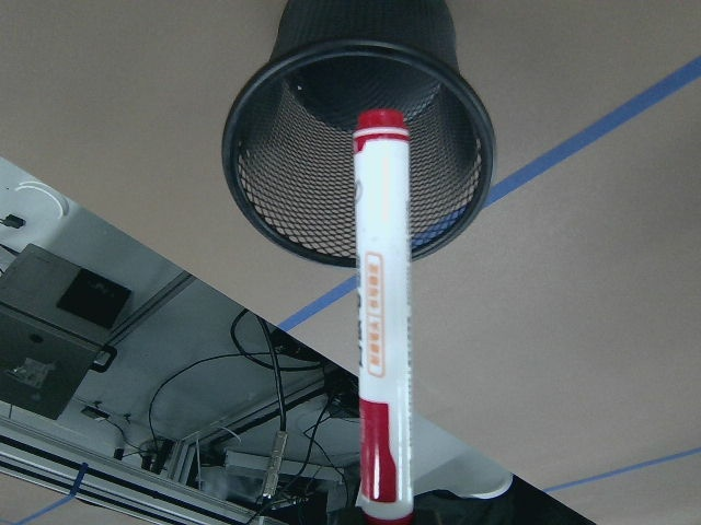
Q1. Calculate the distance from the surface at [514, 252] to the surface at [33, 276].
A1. 150.7 cm

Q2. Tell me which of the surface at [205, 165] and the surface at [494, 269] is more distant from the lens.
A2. The surface at [494, 269], by depth.

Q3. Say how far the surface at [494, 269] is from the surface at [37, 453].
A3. Around 79.3 cm.

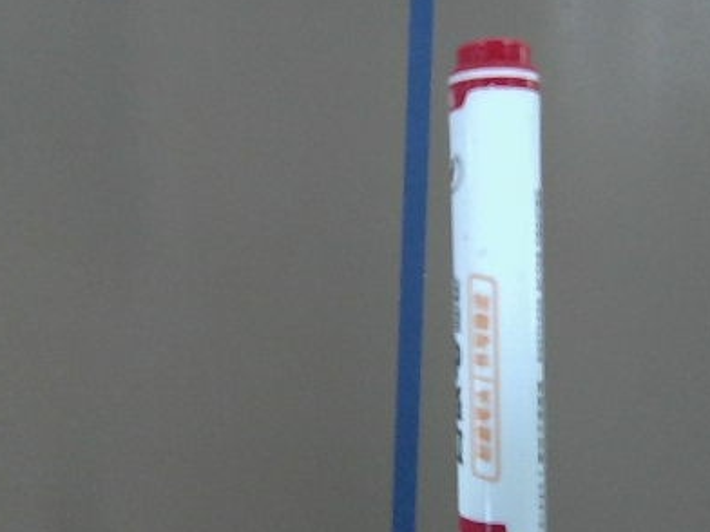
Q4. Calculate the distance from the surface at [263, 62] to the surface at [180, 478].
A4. 17.6 cm

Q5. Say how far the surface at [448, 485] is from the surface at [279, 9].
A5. Around 21.2 cm.

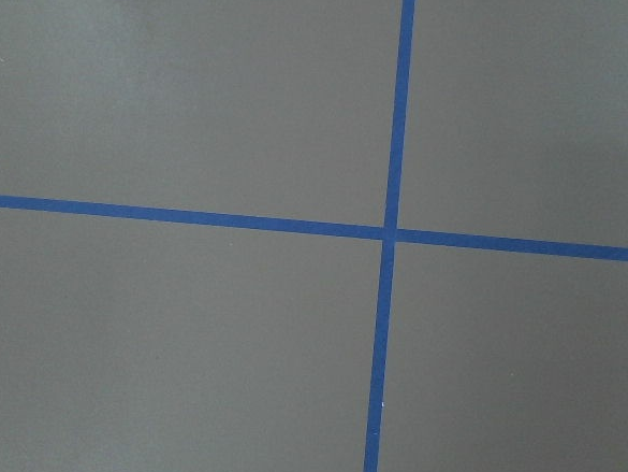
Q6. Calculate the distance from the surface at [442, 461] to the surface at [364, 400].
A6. 7.2 cm

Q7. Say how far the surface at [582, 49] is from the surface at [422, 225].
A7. Around 18.6 cm.

